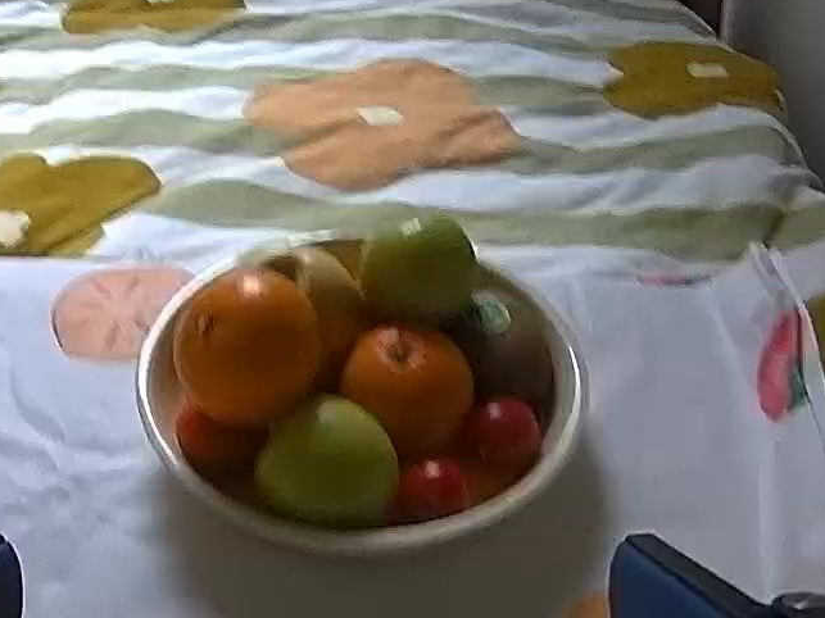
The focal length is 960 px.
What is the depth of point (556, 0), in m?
1.28
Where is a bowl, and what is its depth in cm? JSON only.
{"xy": [560, 404], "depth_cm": 42.3}
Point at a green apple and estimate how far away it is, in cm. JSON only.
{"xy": [329, 464], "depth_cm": 37.2}
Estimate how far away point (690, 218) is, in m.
0.87
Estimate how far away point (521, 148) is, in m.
1.00
